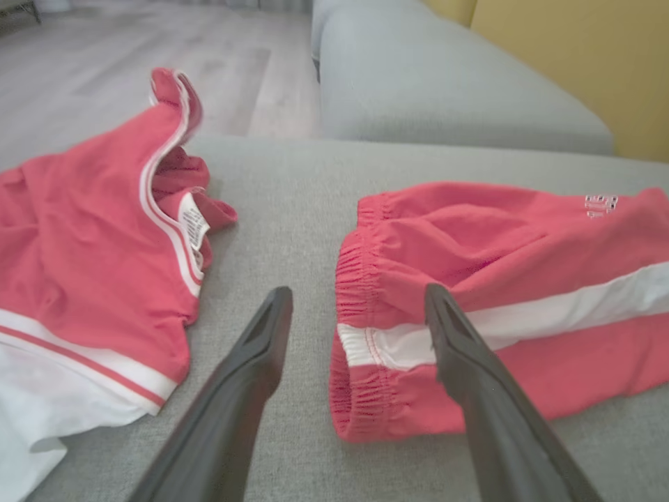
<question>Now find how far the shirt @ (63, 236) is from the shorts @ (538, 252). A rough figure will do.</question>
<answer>approximately 27 centimeters</answer>
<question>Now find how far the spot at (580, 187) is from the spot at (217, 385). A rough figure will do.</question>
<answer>approximately 42 centimeters</answer>
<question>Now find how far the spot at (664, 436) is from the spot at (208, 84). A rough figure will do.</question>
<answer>approximately 185 centimeters</answer>
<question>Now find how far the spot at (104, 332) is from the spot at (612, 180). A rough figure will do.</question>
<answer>approximately 51 centimeters</answer>
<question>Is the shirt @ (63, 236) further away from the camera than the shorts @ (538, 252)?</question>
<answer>yes</answer>
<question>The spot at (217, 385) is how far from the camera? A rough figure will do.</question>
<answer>approximately 7 centimeters</answer>
